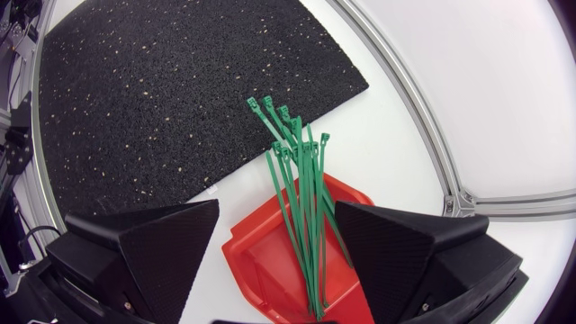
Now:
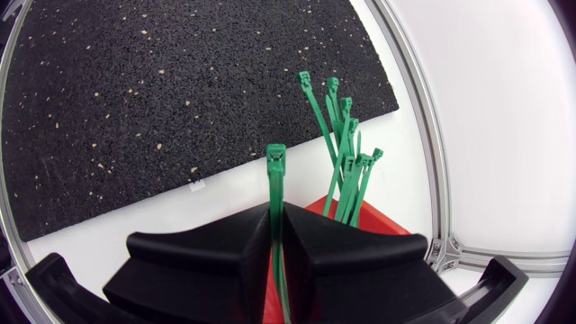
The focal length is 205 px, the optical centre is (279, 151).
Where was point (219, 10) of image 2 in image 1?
[193, 59]
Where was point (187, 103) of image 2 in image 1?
[191, 135]
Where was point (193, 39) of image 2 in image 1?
[182, 88]
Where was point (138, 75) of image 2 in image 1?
[152, 125]
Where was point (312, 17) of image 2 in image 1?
[269, 35]
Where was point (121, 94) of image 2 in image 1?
[144, 142]
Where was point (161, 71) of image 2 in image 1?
[167, 118]
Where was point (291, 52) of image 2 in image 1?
[256, 73]
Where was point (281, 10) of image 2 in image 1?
[241, 40]
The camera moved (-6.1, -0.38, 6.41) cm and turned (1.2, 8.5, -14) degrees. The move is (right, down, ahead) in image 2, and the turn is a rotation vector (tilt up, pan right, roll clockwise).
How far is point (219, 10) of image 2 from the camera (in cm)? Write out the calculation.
Same point in image 1: (193, 59)
Lens distortion: too large to triangulate
Estimated depth ~ 18.7 cm
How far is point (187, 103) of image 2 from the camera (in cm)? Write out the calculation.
Same point in image 1: (191, 135)
Lens distortion: too large to triangulate
Estimated depth ~ 17.0 cm
